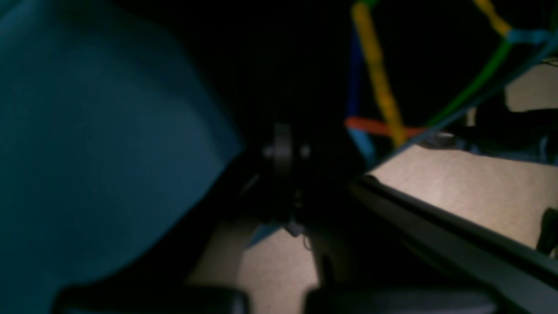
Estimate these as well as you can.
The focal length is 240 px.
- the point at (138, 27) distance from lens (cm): 11.5
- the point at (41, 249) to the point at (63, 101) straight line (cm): 8.2
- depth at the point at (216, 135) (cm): 13.0
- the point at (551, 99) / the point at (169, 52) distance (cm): 193.9
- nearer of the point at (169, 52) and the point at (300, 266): point at (169, 52)
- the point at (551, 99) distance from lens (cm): 127.3
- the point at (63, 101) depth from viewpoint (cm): 11.6
